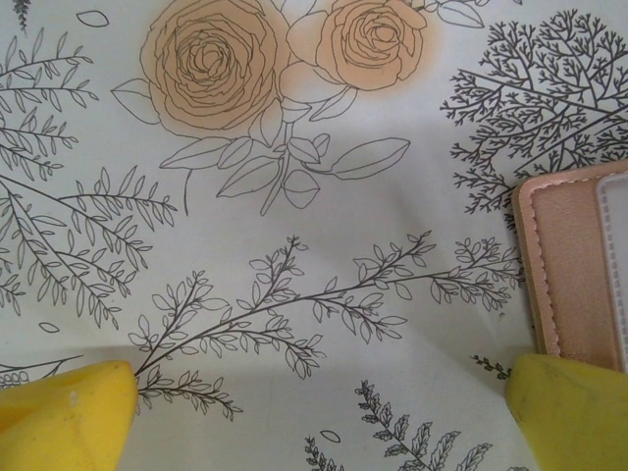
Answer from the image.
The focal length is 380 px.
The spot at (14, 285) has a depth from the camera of 10.3cm.
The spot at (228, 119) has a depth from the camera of 9.9cm.
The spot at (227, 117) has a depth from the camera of 10.0cm.
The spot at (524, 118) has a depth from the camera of 9.3cm.
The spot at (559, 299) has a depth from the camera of 8.8cm.
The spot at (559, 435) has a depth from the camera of 7.6cm.
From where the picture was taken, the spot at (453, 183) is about 9.4cm away.
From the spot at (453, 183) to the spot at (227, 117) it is 6.0cm.
